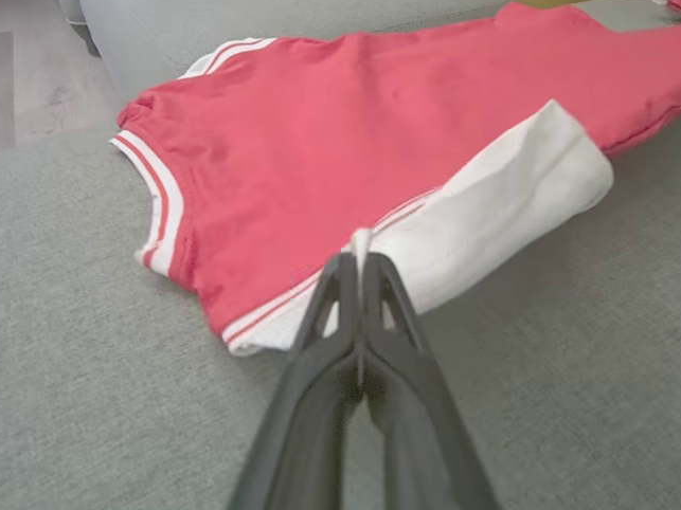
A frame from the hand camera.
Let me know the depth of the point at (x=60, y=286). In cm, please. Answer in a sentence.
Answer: The distance from the camera to the point at (x=60, y=286) is 24 cm.
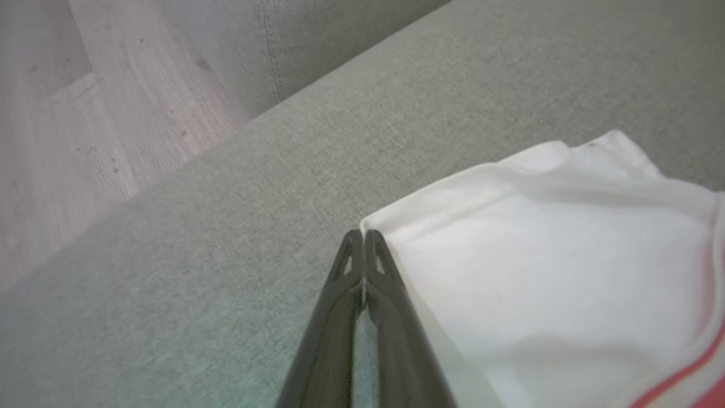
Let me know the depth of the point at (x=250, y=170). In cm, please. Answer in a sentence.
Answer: The distance from the camera to the point at (x=250, y=170) is 14 cm.
